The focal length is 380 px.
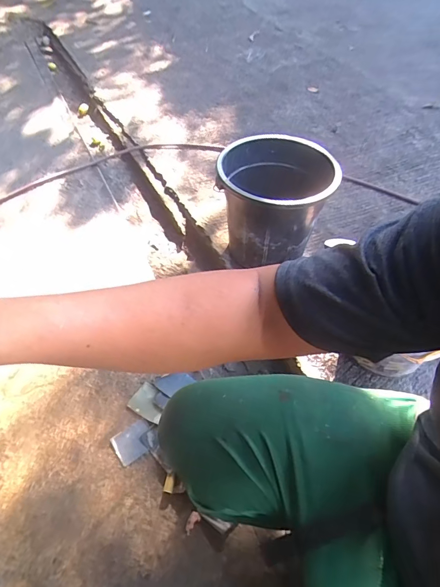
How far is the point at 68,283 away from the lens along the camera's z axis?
1.168 metres

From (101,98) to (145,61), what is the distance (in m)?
0.427

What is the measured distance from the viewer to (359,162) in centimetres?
141.1

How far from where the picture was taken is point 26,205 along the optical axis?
133.3 centimetres

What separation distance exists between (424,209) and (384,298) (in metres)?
0.071

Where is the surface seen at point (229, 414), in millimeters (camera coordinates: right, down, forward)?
(12, 155, 482)

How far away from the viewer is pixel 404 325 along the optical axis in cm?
27.8

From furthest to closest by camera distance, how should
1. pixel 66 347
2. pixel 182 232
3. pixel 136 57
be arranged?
pixel 136 57 → pixel 182 232 → pixel 66 347

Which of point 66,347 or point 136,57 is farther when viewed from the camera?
point 136,57

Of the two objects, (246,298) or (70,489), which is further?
(70,489)

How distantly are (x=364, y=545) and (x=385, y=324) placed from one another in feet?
0.929

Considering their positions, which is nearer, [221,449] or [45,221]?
[221,449]

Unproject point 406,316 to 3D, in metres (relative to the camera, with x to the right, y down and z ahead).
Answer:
(0.135, 0.017, 0.274)

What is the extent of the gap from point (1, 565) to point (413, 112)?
1964 millimetres

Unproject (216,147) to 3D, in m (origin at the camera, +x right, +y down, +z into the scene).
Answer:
(-0.015, -0.588, 1.513)

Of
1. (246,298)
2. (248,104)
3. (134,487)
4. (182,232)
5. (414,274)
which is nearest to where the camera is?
(414,274)

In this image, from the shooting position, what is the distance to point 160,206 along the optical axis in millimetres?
1335

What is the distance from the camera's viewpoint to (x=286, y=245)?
98.2 cm

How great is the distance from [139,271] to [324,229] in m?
0.605

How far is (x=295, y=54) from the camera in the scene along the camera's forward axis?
1968 millimetres

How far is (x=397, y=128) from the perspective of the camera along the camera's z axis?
1512 millimetres

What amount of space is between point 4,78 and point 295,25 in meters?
1.624

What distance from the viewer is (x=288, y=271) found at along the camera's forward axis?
34.4 cm
